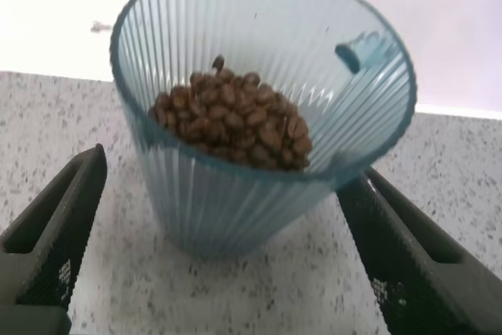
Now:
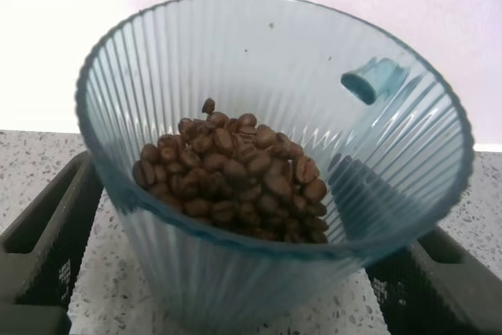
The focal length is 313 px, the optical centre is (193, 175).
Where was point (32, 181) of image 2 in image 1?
[48, 121]
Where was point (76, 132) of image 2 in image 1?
[88, 77]
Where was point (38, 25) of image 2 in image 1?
out of view
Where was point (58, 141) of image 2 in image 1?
[71, 86]
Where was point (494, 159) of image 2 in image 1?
[472, 123]
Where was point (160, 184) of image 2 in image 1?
[170, 127]
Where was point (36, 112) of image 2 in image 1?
[50, 56]
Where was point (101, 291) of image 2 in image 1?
[112, 217]
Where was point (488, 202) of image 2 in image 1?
[456, 162]
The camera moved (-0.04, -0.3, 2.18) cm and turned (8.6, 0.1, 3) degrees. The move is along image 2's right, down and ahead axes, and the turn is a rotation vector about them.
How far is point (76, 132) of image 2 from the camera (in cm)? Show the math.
In image 1: (88, 77)
Lens distortion: small
With the camera's turn undone = (88, 77) rotated by (-8.6, -0.1, -3) degrees = (87, 132)
Disparity in x = 87 − 76 = 11 px
Pixels from centre = 87 − 193 = -106 px
Depth = (focal length × move right − pixels from centre × move ahead) ÷ disparity = (313 × (-0.04) − (-106) × 2.18) ÷ 11 = (-12.52 − (-231.08)) ÷ 11 = 218.56 ÷ 11 = 19.9 cm
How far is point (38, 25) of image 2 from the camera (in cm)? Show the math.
In image 1: out of view, so can't triangulate
Depth ≈ 15.5 cm
